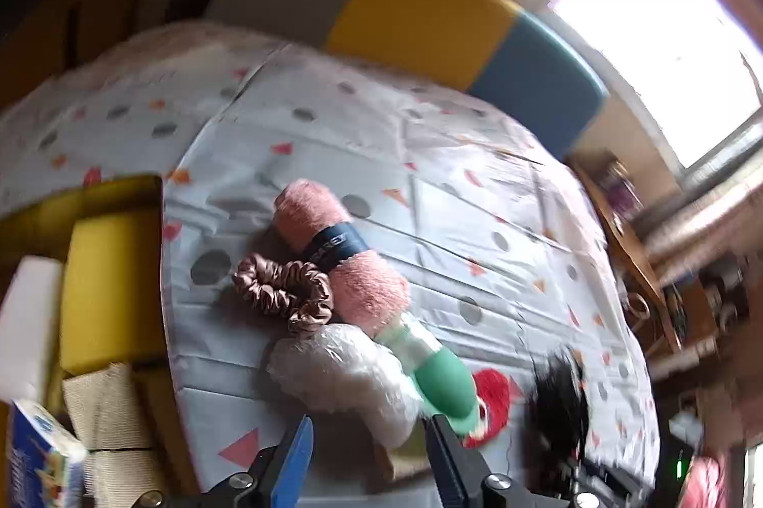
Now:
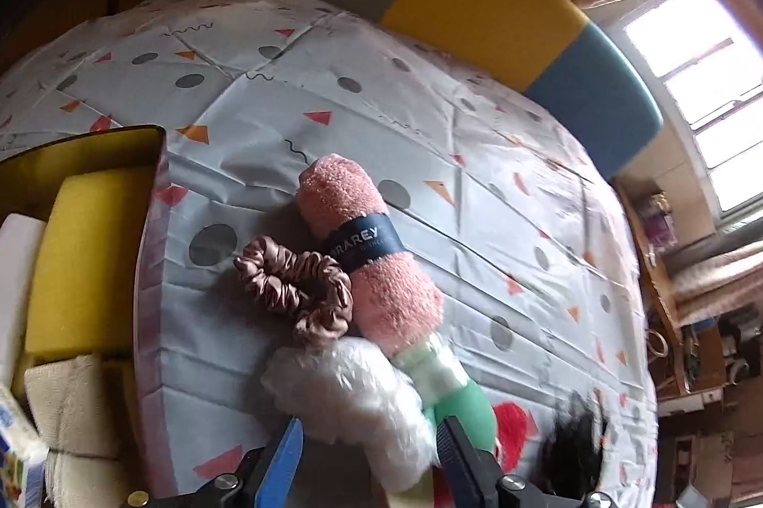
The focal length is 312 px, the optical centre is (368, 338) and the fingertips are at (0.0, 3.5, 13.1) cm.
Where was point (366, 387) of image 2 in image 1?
[353, 358]
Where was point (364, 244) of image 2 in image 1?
[335, 249]
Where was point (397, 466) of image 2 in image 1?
[390, 421]
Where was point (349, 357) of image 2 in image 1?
[335, 336]
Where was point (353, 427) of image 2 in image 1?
[347, 395]
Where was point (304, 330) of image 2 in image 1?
[297, 320]
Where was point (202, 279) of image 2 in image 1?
[205, 296]
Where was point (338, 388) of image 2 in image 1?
[330, 362]
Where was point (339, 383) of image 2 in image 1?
[331, 357]
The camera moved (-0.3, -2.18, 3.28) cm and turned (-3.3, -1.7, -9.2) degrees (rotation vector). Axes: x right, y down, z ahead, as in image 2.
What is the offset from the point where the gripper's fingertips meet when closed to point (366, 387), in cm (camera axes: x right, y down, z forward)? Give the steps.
In image 1: (353, 358)
Lens distortion: small
Without the rotation = (353, 358) rotated by (3.3, 1.7, 9.2) degrees = (361, 338)
Parallax in y = 338 - 387 = -49 px
Pixels from centre = 338 - 338 = 0 px
Depth = (focal length × move down - pixels from centre × move ahead) / parallax = (312 × (-2.18) - 0 × 3.28) / (-49) = (-680.16 - 0) / (-49) = -680.16 / (-49) = 13.9 cm
Right of the camera = (x - centre x) × depth / focal length = (366 - 368) × 13.9 / 312 = -0.1 cm
Down from the camera = (y - centre y) × depth / focal length = (387 - 338) × 13.9 / 312 = 2.2 cm
From the fingertips = (right, down, depth) - fingertips = (-0.1, 2.2, 13.9) - (0.0, 3.5, 13.1) = (-0.1, -1.3, 0.8) cm
Is that point where the fingertips would close? maybe
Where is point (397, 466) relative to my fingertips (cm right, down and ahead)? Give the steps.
In image 1: (390, 421)
Lens distortion: too large to triangulate
Estimated depth ≈ 13.4 cm
Right of the camera ≈ 1.3 cm
Down from the camera ≈ 5.8 cm
From the fingertips = (right, down, depth) - fingertips = (1.3, 5.8, 13.4) - (0.0, 3.5, 13.1) = (1.3, 2.3, 0.3) cm
Is that point where the fingertips would close? no
